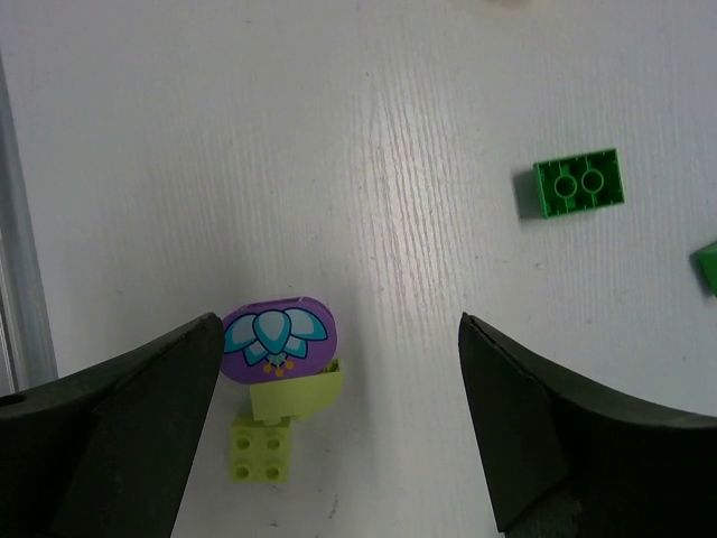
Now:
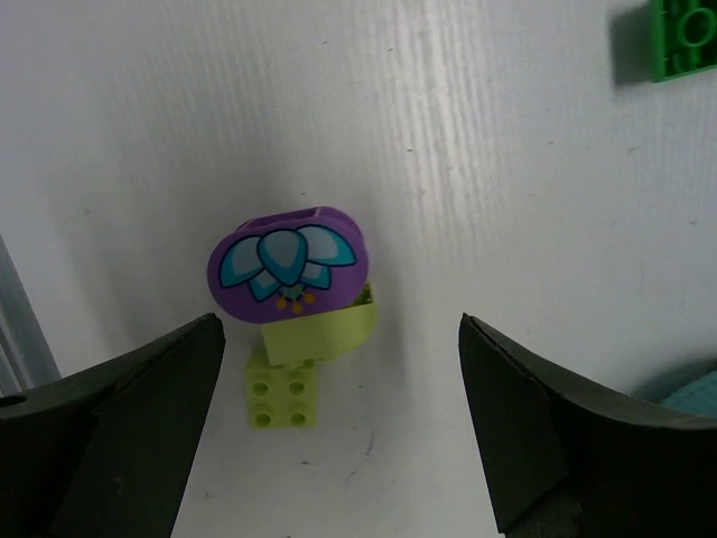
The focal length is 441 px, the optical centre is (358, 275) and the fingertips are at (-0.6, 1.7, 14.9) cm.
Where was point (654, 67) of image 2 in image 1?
[542, 209]
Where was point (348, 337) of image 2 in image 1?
[319, 399]
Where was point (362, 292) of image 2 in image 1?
[331, 363]
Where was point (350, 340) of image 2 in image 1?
[320, 401]
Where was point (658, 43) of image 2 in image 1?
[541, 193]
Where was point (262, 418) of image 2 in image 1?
[242, 471]
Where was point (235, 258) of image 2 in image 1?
[235, 330]
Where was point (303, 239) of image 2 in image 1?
[288, 318]
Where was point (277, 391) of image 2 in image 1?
[256, 447]
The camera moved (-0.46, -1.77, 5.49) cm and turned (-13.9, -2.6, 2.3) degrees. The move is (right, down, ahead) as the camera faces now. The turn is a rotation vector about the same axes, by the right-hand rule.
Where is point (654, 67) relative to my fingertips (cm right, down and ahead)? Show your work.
Match in image 1: (542, 209)
Lens distortion: small
With the camera's turn undone = (542, 209) rotated by (13.9, 2.6, -2.3) degrees = (575, 82)
Disparity in x = 575 - 654 = -79 px
Pixels from centre = 575 - 358 = 217 px
Depth = (focal length * move right - pixels from centre * move ahead) / disparity = (441 * (-0.46) - 217 * 5.49) / (-79) = (-202.86 - 1191.33) / (-79) = -1394.19 / (-79) = 17.6 cm
Right of the camera ~ 12.0 cm
Down from the camera ~ -8.4 cm
From the fingertips = (right, down, depth) - fingertips = (12.0, -8.4, 17.6) - (-0.6, 1.7, 14.9) = (12.6, -10.1, 2.7) cm
Would the fingertips close on that exact spot? no
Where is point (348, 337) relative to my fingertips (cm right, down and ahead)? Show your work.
Match in image 1: (319, 399)
Lens distortion: small
With the camera's turn undone = (319, 399) rotated by (13.9, 2.6, -2.3) degrees = (343, 290)
Disparity in y = 290 - 337 = -47 px
Pixels from centre = 290 - 275 = 15 px
Depth = (focal length * move down - pixels from centre * move ahead) / disparity = (441 * (-1.77) - 15 * 5.49) / (-47) = (-780.57 - 82.35) / (-47) = -862.92 / (-47) = 18.4 cm
Right of the camera = (x - centre x) * depth / focal length = (348 - 358) * 18.4 / 441 = -0.4 cm
Down from the camera = (y - centre y) * depth / focal length = (337 - 275) * 18.4 / 441 = 2.6 cm
From the fingertips = (right, down, depth) - fingertips = (-0.4, 2.6, 18.4) - (-0.6, 1.7, 14.9) = (0.2, 0.9, 3.5) cm
Would the fingertips close on that exact spot? no
